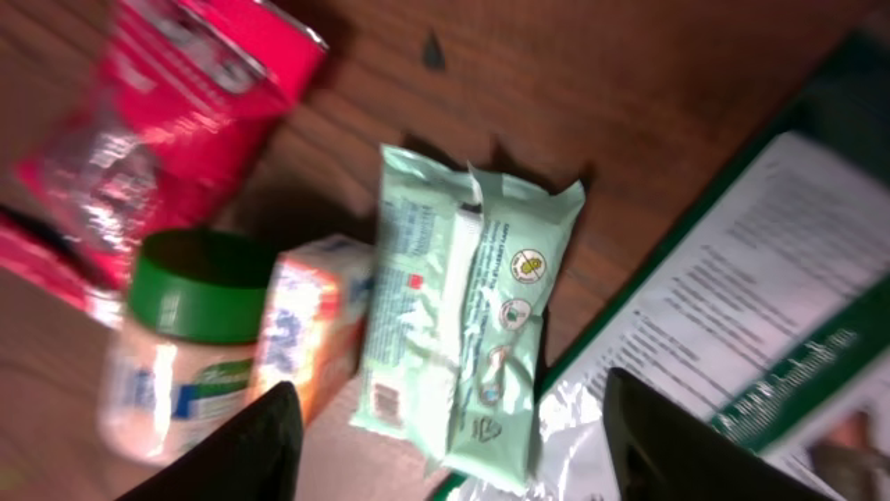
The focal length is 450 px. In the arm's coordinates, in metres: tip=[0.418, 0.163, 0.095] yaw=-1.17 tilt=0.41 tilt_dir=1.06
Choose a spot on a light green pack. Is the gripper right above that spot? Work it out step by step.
Light green pack: pixel (466, 327)
Where the gripper would land: (497, 317)
Error right in the image: about -0.013 m
Error up in the image: about -0.005 m
Image right, in the arm's axes = (cos(yaw), sin(yaw)) = (cos(-1.17), sin(-1.17)) = (0.390, -0.921)
Image up, in the arm's axes = (-sin(yaw), cos(yaw)) = (0.921, 0.390)
Move = error right * image right + error up * image up = -0.013 * (0.390, -0.921) + (-0.005) * (0.921, 0.390) = (-0.010, 0.010) m
Goal = tip + move = (0.418, 0.163) + (-0.010, 0.010) = (0.408, 0.173) m
Distance to move = sqrt((-0.010)^2 + 0.010^2) = 0.014 m
Lined up (within 0.02 m)? 0.014 < 0.02, so yes
